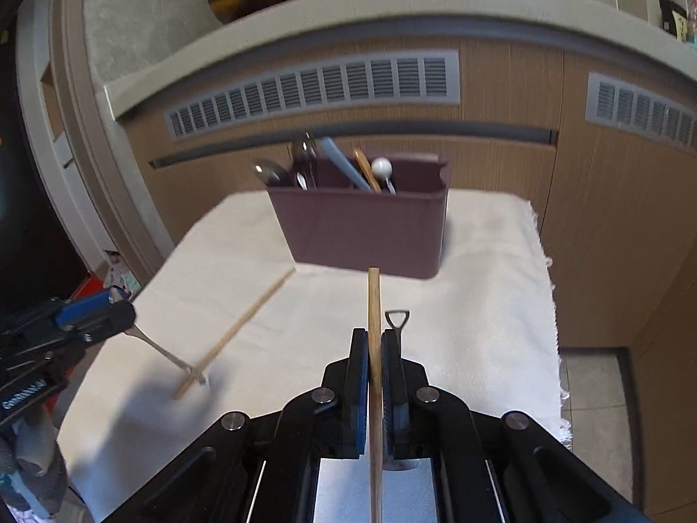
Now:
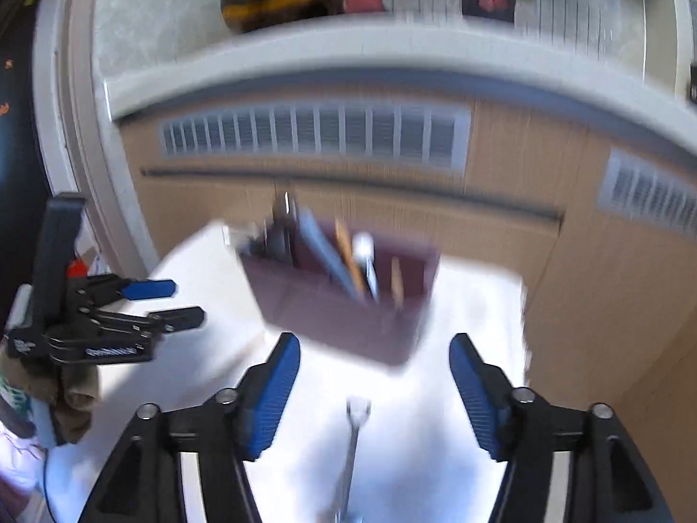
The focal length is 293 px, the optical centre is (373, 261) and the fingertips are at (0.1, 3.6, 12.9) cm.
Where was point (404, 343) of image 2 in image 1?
[432, 249]
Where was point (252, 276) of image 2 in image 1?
[280, 208]
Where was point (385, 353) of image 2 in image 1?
[416, 264]
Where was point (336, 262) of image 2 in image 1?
[359, 175]
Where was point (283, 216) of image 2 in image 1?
[302, 154]
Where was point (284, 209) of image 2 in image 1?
[301, 147]
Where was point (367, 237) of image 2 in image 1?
[383, 156]
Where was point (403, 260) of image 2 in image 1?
[418, 170]
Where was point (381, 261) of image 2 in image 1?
[398, 178]
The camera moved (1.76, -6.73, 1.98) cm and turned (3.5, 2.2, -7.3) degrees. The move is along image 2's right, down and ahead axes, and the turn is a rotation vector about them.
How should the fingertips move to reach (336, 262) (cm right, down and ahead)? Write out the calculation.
In image 1: (359, 175)
Lens distortion: small
Without the rotation = (359, 175) rotated by (-3.5, -2.2, 7.3) degrees = (358, 192)
Disparity in y = 192 - 262 = -70 px
Pixels from centre = 192 - 261 = -69 px
Depth = (focal length * move down - pixels from centre * move ahead) / disparity = (293 * (-6.73) - (-69) * 1.98) / (-70) = (-1971.89 - (-136.62)) / (-70) = -1835.27 / (-70) = 26.2 cm
Right of the camera = (x - centre x) * depth / focal length = (336 - 373) * 26.2 / 293 = -3.3 cm
Down from the camera = (y - centre y) * depth / focal length = (262 - 261) * 26.2 / 293 = 0.1 cm
From the fingertips = (right, down, depth) - fingertips = (-3.3, 0.1, 26.2) - (0.1, 3.6, 12.9) = (-3.4, -3.5, 13.3) cm
If I closed now, would that point be between the fingertips? no
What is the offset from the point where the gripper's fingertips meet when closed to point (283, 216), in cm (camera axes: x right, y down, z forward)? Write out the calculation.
In image 1: (302, 154)
Lens distortion: too large to triangulate
Estimated depth ≈ 31.0 cm
Right of the camera ≈ -9.9 cm
Down from the camera ≈ -4.9 cm
From the fingertips = (right, down, depth) - fingertips = (-9.9, -4.9, 31.0) - (0.1, 3.6, 12.9) = (-10.0, -8.5, 18.1) cm
If I closed now, would that point be between the fingertips? no
